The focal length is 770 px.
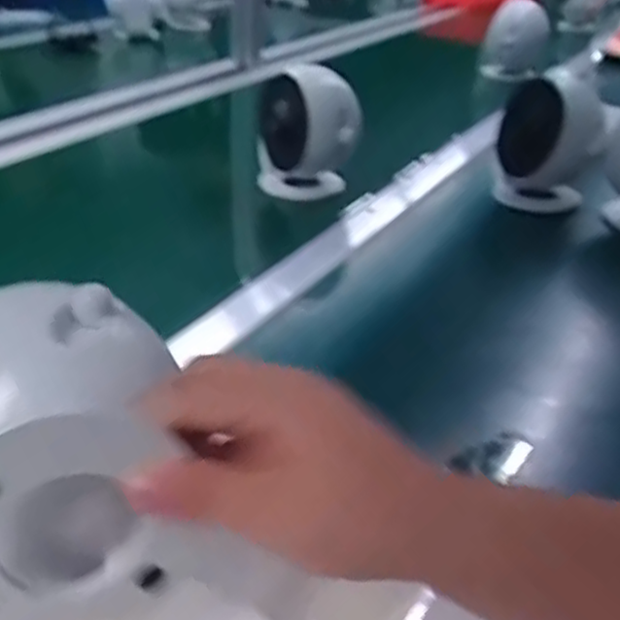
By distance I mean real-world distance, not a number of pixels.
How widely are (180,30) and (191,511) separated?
1486mm

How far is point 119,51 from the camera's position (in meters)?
1.468

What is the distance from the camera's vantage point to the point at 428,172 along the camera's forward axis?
3.013 feet

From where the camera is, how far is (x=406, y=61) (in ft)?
4.243

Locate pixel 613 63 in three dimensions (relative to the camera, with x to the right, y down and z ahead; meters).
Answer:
(0.721, -0.585, 1.855)

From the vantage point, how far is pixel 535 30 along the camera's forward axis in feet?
4.000

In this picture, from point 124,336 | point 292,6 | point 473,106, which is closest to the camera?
point 124,336

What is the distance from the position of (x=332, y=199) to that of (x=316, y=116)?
119mm

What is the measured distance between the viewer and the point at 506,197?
2.764 ft

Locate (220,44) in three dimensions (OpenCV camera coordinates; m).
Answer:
(-0.188, -0.554, 1.611)

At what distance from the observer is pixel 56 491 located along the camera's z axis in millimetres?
272

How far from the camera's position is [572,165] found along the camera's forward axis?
2.586 feet

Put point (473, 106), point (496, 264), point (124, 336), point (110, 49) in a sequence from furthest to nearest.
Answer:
point (110, 49), point (473, 106), point (496, 264), point (124, 336)

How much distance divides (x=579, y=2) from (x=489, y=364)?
4.560ft

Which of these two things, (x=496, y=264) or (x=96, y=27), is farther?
(x=96, y=27)

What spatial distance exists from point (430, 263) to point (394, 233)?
0.149 feet

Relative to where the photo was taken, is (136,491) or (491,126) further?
(491,126)

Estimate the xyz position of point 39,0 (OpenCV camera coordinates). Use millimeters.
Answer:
(-779, -890, 2215)

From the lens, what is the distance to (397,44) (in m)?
1.265

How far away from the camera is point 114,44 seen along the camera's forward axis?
4.822 feet

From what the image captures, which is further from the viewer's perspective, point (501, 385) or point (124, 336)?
point (501, 385)

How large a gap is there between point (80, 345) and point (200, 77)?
1120 millimetres

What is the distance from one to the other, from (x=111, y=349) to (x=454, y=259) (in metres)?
0.461
